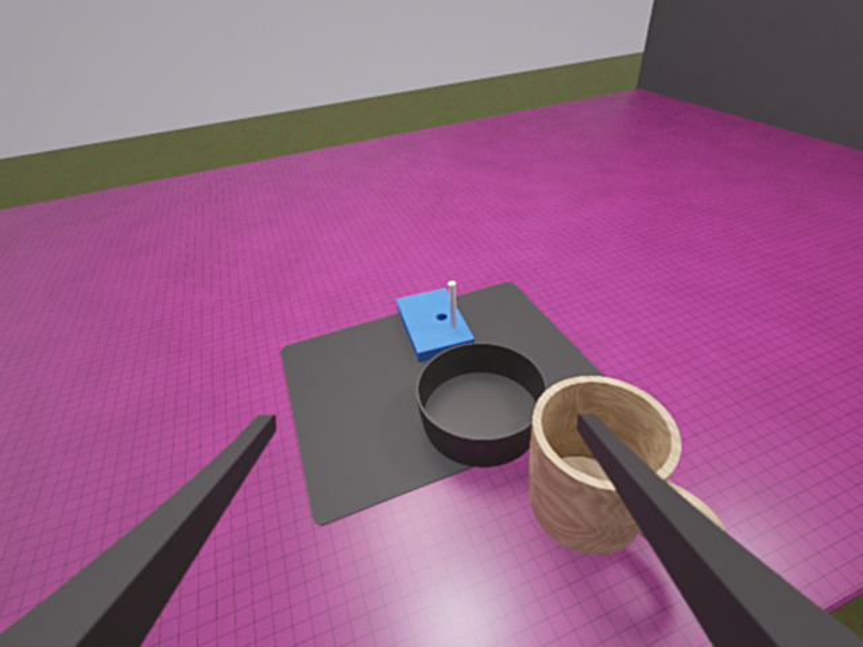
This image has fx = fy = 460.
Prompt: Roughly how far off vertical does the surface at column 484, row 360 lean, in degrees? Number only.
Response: 4

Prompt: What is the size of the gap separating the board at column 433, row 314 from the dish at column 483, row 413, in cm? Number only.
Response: 3.0

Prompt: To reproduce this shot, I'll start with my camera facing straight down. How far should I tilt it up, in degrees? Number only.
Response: 51

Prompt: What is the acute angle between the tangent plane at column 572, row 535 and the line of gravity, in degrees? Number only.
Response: 3

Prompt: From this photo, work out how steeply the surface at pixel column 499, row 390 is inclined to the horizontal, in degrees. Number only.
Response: 0

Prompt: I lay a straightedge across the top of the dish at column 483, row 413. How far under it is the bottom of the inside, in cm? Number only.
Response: 3.3

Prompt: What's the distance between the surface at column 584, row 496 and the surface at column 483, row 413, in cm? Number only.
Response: 13.5

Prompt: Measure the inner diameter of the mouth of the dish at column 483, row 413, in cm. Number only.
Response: 9.7

